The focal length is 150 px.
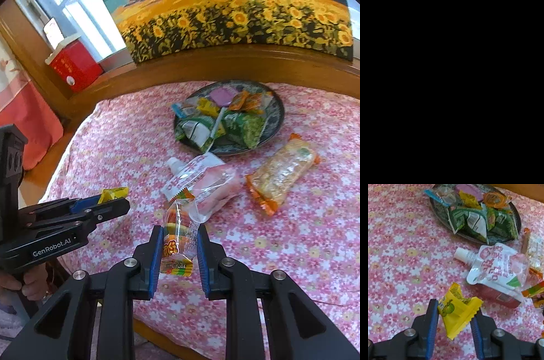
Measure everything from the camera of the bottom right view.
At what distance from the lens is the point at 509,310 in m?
0.182

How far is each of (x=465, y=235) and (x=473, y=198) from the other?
6.5 centimetres

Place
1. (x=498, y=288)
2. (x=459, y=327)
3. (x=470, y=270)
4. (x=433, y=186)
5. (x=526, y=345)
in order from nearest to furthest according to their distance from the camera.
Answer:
(x=526, y=345) → (x=459, y=327) → (x=498, y=288) → (x=470, y=270) → (x=433, y=186)

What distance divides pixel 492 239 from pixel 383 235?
0.162 metres

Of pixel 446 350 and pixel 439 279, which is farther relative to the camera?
pixel 439 279

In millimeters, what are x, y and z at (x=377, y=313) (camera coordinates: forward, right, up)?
(132, -79, -43)

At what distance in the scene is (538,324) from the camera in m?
0.185

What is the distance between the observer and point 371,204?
194 mm

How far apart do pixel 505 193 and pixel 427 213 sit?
200 mm

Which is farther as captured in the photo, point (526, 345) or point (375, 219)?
point (375, 219)

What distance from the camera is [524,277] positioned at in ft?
0.550

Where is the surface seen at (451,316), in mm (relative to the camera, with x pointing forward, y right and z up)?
(100, -3, -31)

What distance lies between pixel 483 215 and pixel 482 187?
132 mm

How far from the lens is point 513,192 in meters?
0.314

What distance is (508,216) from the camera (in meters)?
0.220

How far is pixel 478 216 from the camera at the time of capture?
0.193 metres

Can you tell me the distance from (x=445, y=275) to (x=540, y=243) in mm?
189

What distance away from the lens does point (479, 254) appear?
0.621 ft

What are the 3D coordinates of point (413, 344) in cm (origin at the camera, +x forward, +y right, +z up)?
(7.3, -2.3, -4.0)

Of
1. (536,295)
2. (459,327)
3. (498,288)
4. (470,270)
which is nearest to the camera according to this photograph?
(459,327)

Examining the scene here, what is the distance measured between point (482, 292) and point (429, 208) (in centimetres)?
15.4

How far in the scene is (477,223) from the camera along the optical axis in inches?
7.69

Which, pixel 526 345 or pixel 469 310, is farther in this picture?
pixel 469 310
